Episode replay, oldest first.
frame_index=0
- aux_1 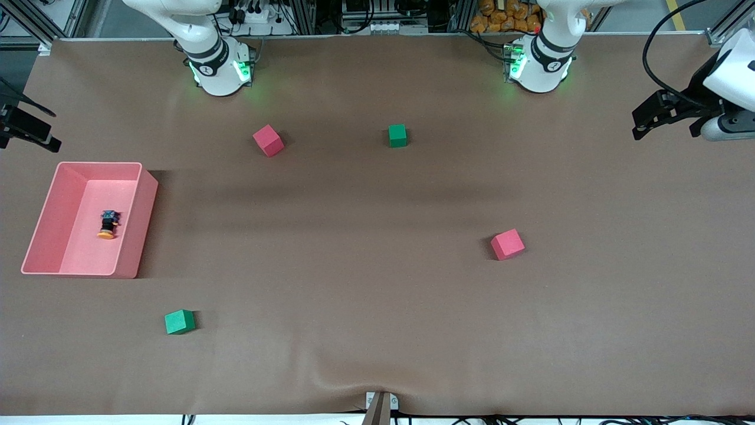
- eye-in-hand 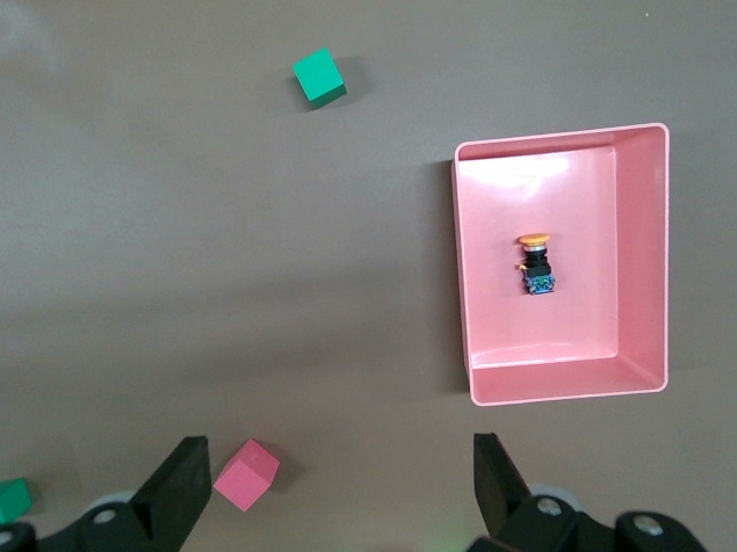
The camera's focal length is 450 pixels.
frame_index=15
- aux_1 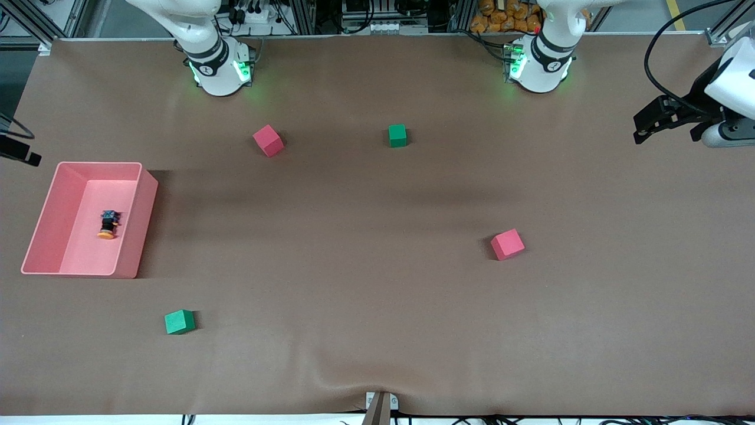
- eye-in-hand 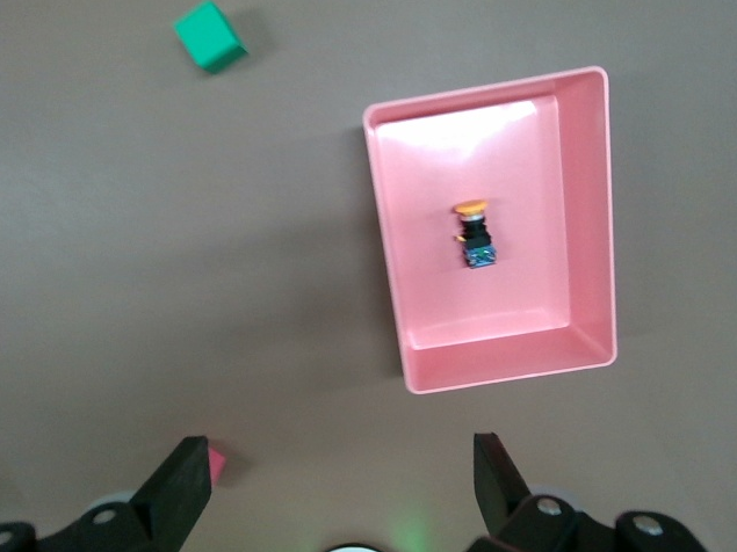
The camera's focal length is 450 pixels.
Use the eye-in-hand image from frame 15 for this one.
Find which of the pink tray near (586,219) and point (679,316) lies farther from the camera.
Point (679,316) is further away.
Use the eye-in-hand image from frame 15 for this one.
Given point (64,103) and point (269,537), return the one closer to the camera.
Point (64,103).
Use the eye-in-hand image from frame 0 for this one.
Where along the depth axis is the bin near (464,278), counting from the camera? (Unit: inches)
The bin near (464,278) sits about 21.3 inches away.
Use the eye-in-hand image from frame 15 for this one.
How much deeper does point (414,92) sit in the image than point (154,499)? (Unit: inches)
16.4 inches, approximately.
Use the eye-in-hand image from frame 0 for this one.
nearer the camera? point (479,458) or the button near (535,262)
Point (479,458).
